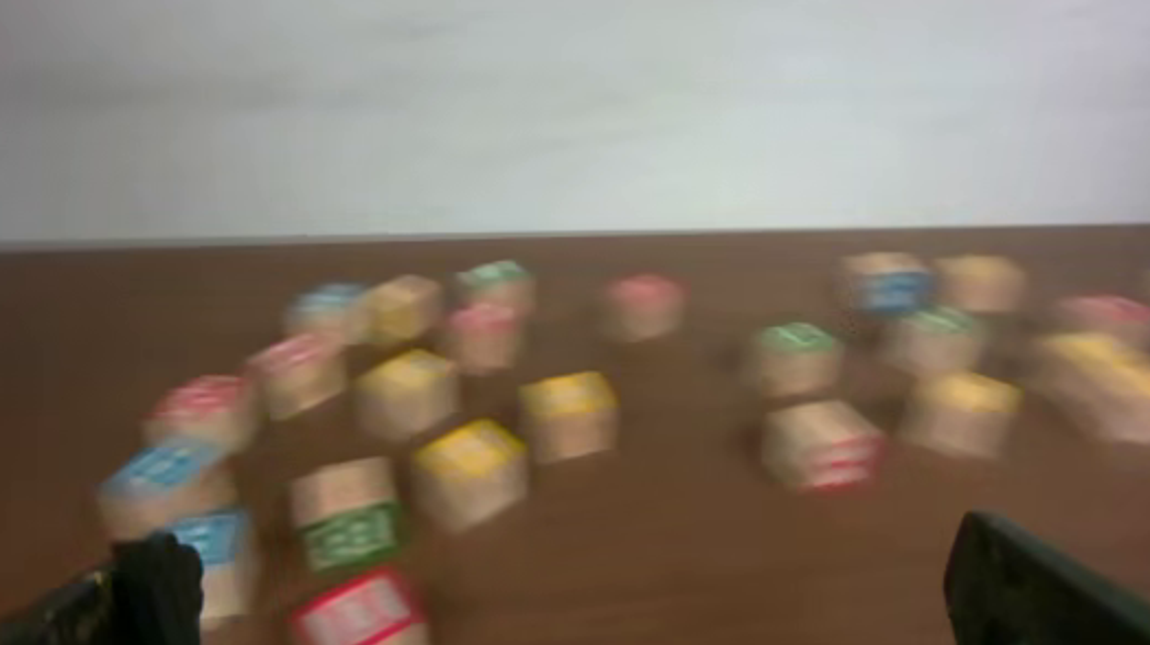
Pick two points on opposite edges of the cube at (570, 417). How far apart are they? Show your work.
Physical size ≈ 4.2 cm
Endpoints: (562, 375), (578, 455)
Size in pixels = √((578 - 562)² + (455 - 375)²) = 82 px
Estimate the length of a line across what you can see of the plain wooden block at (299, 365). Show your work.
Physical size ≈ 4.0 cm
Endpoints: (289, 338), (315, 403)
Size in pixels = √((315 - 289)² + (403 - 338)²) = 70 px
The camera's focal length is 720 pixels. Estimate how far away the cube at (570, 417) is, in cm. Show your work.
Distance = focal length · physical size / size in pixels = 720 · 4.2 / 82 = 36.9 cm
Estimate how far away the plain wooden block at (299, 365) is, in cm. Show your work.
Distance = focal length · physical size / size in pixels = 720 · 4.0 / 70 = 41.1 cm
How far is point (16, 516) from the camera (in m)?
0.333
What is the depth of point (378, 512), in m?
0.302
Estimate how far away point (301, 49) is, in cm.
54.9
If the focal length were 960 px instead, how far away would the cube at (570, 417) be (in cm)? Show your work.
Distance = focal length · physical size / size in pixels = 960 · 4.2 / 82 = 49.2 cm
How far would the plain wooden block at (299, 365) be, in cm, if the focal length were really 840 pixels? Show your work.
Distance = focal length · physical size / size in pixels = 840 · 4.0 / 70 = 48.0 cm
